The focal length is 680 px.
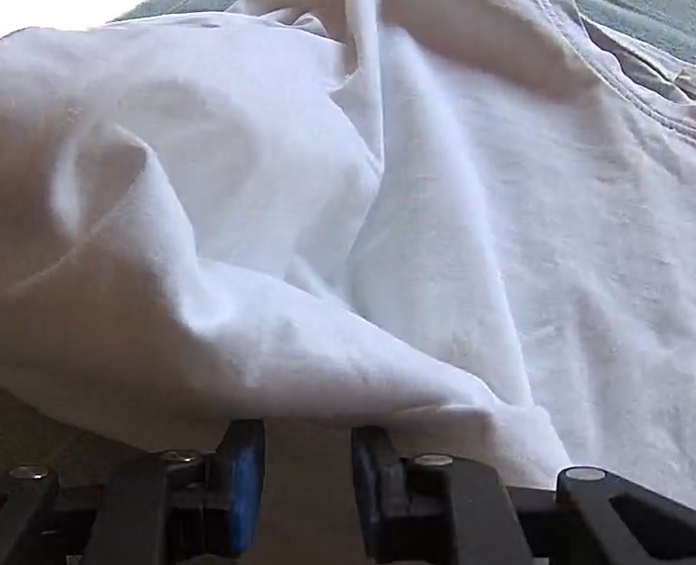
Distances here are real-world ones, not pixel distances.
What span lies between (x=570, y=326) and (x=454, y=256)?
0.179ft

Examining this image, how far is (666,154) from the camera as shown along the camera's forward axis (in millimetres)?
283

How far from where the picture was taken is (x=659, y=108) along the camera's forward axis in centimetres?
30.1

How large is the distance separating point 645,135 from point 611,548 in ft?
0.868

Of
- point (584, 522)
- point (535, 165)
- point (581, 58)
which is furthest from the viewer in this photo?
point (581, 58)

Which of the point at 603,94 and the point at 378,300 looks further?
the point at 603,94

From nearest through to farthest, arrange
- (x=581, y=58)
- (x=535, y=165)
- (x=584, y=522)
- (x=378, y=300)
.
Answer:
1. (x=584, y=522)
2. (x=378, y=300)
3. (x=535, y=165)
4. (x=581, y=58)

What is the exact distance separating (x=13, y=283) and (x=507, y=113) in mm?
236

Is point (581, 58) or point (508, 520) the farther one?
point (581, 58)

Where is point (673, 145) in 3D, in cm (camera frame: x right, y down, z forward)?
(15.0, -6.2, 28.7)

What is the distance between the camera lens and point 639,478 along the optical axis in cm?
19.9

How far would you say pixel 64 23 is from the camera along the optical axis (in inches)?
14.12

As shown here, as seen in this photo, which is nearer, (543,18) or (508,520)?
(508,520)

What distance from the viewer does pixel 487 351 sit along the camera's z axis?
19.2cm

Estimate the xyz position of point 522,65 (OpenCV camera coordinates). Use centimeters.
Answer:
(8.5, -10.4, 31.3)

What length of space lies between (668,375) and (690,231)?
7.1cm

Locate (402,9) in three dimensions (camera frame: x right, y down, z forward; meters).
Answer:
(0.029, -0.137, 0.328)

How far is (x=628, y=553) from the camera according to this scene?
0.221ft

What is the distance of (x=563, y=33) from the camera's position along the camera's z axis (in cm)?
32.2

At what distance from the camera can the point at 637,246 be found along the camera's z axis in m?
0.252

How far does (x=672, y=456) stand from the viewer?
20.2 centimetres

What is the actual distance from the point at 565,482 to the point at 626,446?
13.4cm

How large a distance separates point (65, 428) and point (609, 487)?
0.185 m
